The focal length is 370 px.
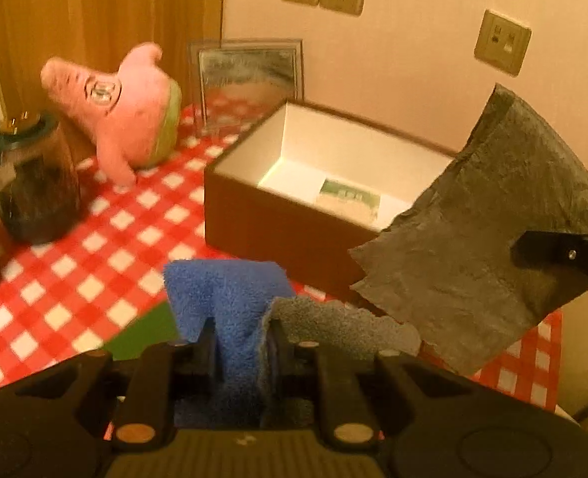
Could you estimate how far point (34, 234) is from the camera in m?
0.40

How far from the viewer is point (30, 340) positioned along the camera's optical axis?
12.60 inches

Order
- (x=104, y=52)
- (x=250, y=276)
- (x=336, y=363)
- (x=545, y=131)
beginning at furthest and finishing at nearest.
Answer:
(x=104, y=52) → (x=545, y=131) → (x=250, y=276) → (x=336, y=363)

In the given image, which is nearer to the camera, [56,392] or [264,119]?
[56,392]

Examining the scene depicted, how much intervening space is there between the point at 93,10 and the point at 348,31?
440 millimetres

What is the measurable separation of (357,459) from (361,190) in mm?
561

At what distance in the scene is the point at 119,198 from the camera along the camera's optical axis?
50.5 centimetres

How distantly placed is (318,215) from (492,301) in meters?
0.19

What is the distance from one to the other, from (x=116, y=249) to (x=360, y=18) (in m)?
0.56

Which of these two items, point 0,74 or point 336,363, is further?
point 0,74

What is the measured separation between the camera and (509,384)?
0.37 m

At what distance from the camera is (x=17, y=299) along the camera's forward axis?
350 millimetres

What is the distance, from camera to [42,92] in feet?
1.37

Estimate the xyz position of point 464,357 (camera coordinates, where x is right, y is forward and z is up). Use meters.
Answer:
(0.135, 0.259, -0.090)

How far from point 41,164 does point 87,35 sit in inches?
9.24

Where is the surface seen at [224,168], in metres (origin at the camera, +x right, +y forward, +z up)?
(-0.081, 0.429, 0.084)

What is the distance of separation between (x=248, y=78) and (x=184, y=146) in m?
0.17

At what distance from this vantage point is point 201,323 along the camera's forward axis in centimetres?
14.0

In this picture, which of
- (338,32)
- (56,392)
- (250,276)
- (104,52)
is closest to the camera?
(56,392)

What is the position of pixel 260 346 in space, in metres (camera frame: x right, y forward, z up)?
(-0.011, 0.130, -0.038)

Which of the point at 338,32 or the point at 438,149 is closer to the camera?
the point at 438,149

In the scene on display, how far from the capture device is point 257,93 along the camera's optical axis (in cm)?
64.9

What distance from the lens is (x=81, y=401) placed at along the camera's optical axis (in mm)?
63
